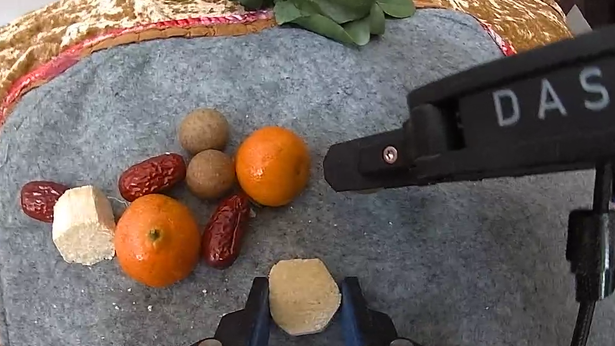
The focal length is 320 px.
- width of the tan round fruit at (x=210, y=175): 20 mm
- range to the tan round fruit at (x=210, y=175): 125 mm
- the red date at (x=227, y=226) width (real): 16 mm
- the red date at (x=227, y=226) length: 31 mm
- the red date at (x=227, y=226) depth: 121 mm
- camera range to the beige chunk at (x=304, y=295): 110 mm
